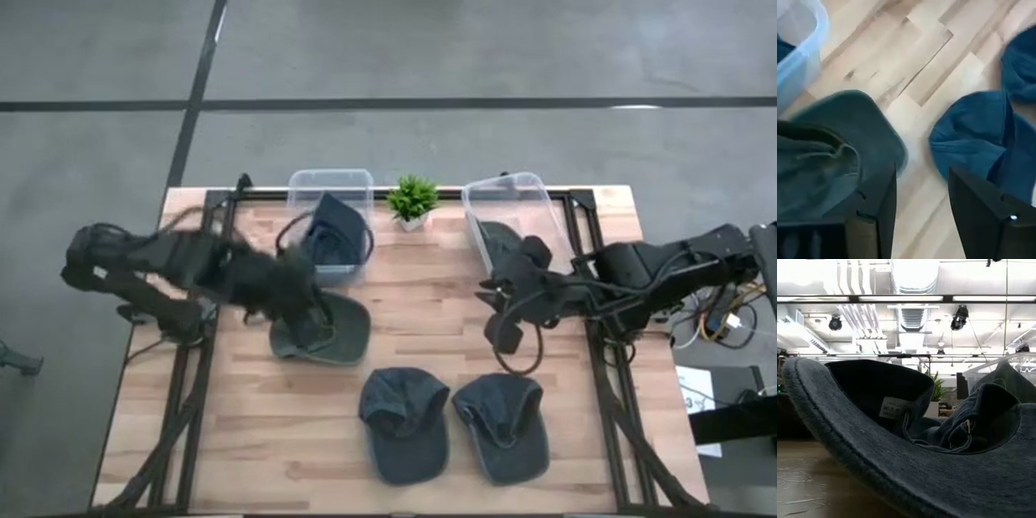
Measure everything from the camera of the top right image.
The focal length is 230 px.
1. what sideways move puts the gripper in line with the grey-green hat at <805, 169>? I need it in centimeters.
Left by 15.7 centimeters
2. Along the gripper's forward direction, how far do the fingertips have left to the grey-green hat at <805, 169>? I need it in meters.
About 0.207 meters
